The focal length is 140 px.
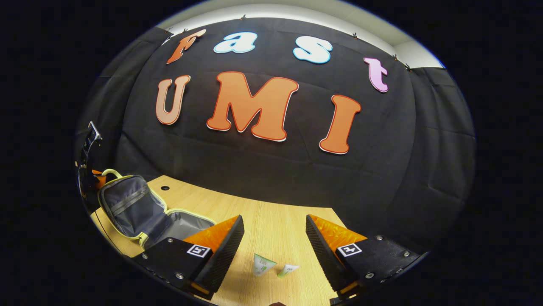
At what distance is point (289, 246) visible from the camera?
1.375 ft

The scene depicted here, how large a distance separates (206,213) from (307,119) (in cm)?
59.0

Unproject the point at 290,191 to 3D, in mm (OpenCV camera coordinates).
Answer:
(98, 134, 642)

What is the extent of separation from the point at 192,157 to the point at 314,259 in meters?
0.72

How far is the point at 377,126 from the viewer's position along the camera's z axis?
0.48 meters

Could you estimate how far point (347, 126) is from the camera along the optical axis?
0.49 m

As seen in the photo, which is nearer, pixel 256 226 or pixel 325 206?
pixel 256 226

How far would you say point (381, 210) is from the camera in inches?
25.84

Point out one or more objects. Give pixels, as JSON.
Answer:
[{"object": "suitcase", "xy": [140, 212]}]

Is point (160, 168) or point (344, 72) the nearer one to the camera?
point (344, 72)

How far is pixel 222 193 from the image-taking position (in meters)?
0.69

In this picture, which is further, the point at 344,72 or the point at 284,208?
the point at 284,208

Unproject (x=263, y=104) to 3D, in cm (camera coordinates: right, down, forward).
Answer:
(-2.4, -26.7, 48.8)

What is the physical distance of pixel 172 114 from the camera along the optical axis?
530 millimetres

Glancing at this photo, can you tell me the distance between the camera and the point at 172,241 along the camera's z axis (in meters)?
0.07

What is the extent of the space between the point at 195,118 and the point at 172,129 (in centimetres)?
16.7

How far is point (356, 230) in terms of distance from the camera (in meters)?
0.73

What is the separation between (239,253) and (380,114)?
85.1 centimetres
